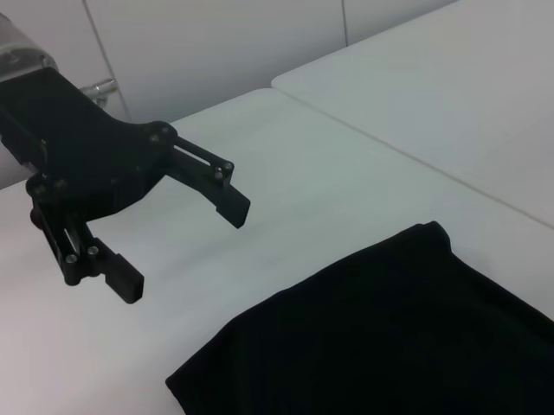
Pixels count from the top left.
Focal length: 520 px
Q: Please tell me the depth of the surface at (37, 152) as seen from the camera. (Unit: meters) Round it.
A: 0.30 meters
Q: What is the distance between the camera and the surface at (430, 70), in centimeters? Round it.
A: 75 centimeters
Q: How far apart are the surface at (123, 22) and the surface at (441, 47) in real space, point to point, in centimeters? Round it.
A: 47 centimeters
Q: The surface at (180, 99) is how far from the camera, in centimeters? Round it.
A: 84 centimeters
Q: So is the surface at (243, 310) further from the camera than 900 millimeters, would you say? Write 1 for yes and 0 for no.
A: 0
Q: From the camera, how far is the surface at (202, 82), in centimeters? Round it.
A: 85 centimeters
